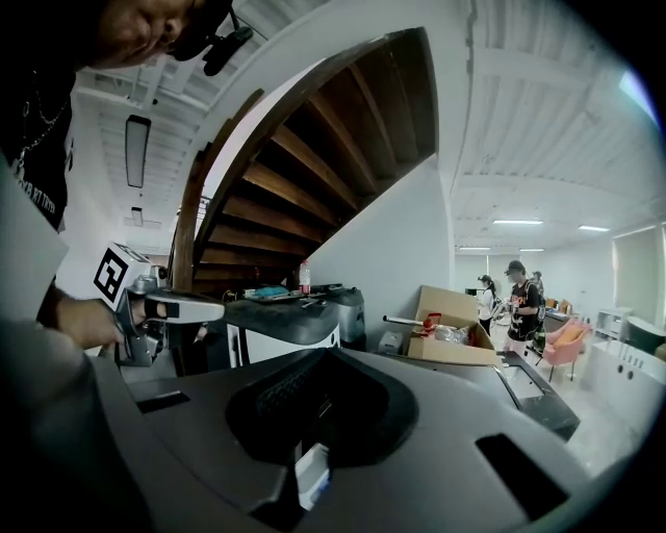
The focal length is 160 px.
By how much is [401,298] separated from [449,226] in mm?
925

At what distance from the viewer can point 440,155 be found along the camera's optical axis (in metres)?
1.151

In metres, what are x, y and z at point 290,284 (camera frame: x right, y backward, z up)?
(-0.574, -2.214, -0.224)

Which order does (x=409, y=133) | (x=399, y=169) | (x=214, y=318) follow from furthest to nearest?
(x=399, y=169) → (x=409, y=133) → (x=214, y=318)

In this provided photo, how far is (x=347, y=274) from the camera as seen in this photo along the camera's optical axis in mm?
1810

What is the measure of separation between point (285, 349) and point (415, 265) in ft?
4.778

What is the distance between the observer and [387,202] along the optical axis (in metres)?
1.584

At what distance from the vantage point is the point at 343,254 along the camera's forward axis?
1822 mm

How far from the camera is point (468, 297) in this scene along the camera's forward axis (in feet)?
3.972

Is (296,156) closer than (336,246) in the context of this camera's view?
Yes

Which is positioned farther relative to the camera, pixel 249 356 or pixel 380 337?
pixel 380 337

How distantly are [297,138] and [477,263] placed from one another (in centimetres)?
677.7

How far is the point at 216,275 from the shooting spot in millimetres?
1423

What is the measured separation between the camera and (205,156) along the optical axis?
37.98 inches

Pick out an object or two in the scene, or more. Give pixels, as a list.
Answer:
- drawer (313, 474)

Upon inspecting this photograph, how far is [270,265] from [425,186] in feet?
6.402

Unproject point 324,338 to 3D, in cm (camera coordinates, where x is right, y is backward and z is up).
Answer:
(-2.8, -63.9, -29.9)

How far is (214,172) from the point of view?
39.48 inches
